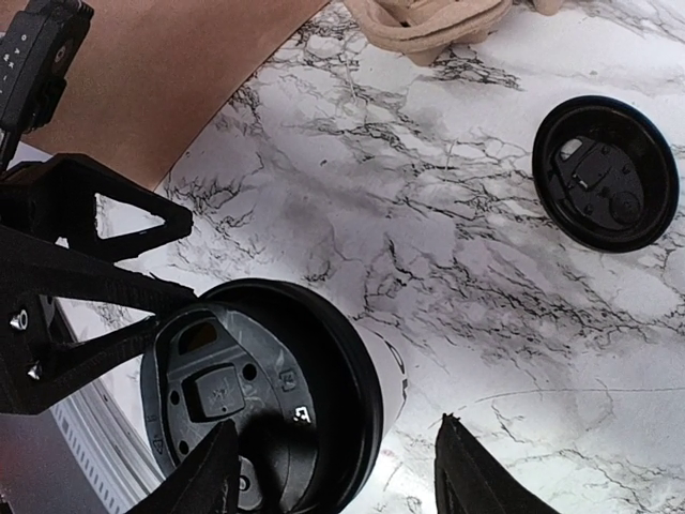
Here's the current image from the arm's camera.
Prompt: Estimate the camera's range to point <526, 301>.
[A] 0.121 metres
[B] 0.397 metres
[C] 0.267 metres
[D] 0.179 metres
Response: D

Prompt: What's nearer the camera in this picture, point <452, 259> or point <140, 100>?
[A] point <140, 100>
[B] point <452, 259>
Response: B

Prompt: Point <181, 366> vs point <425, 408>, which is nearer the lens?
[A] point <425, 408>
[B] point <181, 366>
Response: B

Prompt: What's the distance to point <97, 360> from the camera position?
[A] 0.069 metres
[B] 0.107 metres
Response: B

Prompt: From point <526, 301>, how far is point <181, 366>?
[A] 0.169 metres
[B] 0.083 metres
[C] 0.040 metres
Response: A

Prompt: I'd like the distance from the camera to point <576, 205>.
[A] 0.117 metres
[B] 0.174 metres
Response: B

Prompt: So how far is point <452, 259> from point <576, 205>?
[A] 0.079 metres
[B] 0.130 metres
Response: A

